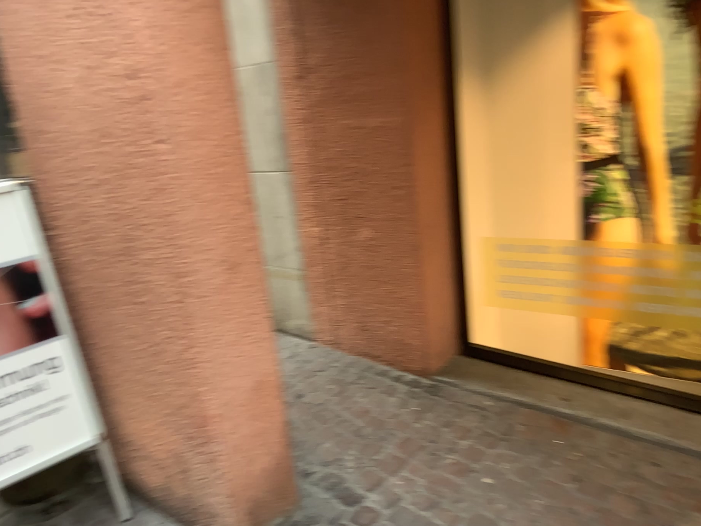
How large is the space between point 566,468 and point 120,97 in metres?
1.84

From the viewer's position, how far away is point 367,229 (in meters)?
2.67

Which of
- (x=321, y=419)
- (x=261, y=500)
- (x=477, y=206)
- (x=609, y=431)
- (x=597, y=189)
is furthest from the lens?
(x=477, y=206)

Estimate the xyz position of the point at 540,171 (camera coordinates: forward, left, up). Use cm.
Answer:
(317, -98, 47)

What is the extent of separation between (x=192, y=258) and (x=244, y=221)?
1.30 m

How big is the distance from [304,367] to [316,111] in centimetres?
118

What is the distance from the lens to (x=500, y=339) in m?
3.53

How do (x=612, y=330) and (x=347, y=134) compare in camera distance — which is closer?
(x=347, y=134)

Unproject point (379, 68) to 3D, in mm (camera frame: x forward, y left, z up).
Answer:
(2473, -117, 786)

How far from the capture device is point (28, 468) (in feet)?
6.06

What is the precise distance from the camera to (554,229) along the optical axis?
10.7ft

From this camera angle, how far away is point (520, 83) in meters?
3.11

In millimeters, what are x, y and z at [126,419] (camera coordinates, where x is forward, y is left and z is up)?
(1911, 708, -494)

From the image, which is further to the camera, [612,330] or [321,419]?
[612,330]

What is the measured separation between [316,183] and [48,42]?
135cm

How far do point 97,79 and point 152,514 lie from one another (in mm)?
1386

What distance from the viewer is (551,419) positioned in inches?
94.4

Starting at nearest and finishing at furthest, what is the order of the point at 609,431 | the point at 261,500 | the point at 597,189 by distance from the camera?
1. the point at 261,500
2. the point at 609,431
3. the point at 597,189

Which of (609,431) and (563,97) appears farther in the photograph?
(563,97)

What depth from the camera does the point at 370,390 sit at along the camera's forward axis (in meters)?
2.68

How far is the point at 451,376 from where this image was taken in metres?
2.72

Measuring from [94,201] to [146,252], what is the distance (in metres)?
0.22

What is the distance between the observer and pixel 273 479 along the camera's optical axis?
1.99 meters
